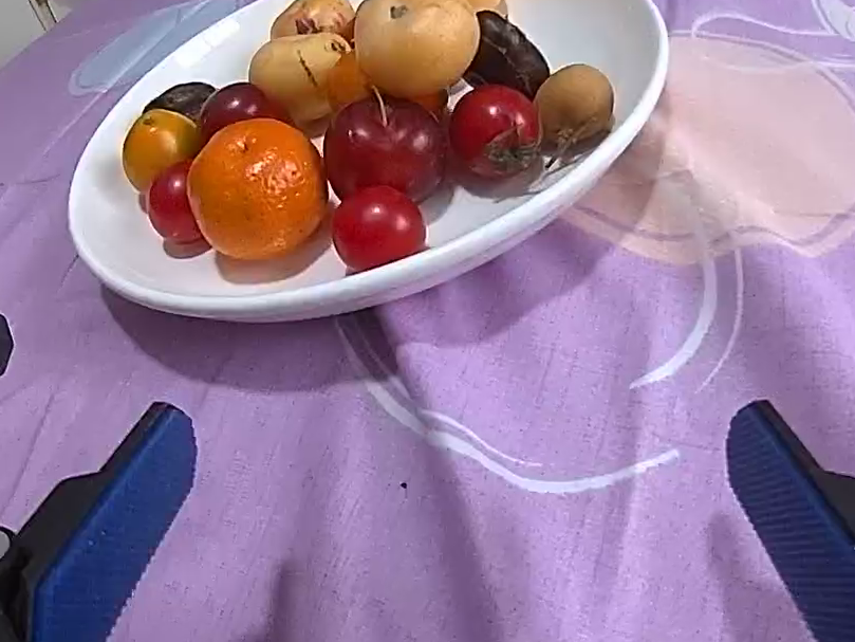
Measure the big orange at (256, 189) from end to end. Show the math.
Real span ≈ 4.8 cm
Opposite edges: (244, 121), (269, 262)
Apparent span = √((269 - 244)² + (262 - 121)²) = 143 px
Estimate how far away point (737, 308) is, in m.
0.176
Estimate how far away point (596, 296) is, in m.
0.192
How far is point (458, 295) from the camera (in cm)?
20.3
